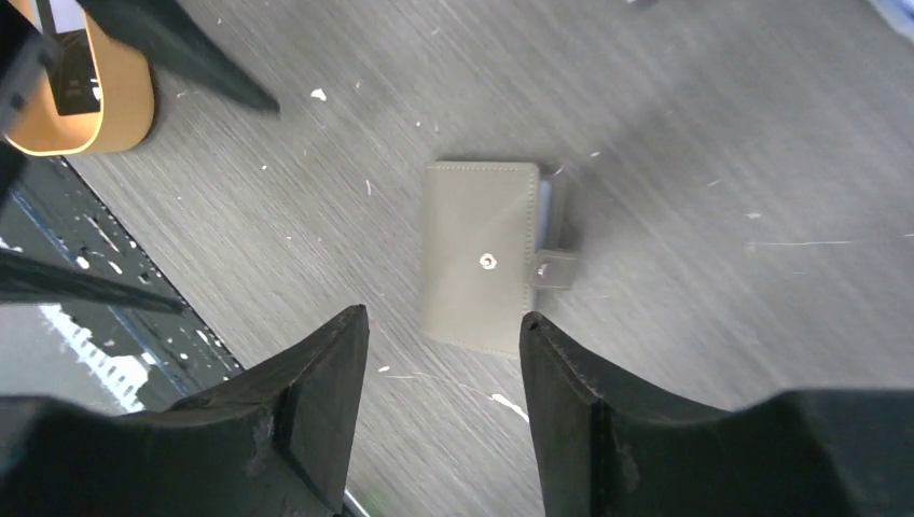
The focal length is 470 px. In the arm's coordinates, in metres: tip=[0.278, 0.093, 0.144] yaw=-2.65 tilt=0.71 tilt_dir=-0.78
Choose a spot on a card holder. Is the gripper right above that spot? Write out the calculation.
Card holder: at (486, 263)
Spot straight below the gripper: (494, 258)
Error right in the image ≈ -0.004 m
Error up in the image ≈ -0.003 m
Image right, in the arm's axes = (cos(yaw), sin(yaw)) = (cos(-2.65), sin(-2.65)) = (-0.882, -0.472)
Image up, in the arm's axes = (-sin(yaw), cos(yaw)) = (0.472, -0.882)
Move = error right × image right + error up × image up = -0.004 × (-0.882, -0.472) + (-0.003) × (0.472, -0.882) = (0.002, 0.005) m
New position = tip + move = (0.278, 0.093) + (0.002, 0.005) = (0.280, 0.098) m
Length of the move = √(0.002² + 0.005²) = 0.005 m
Lined up (within 0.02 m)? 0.005 < 0.02, so yes
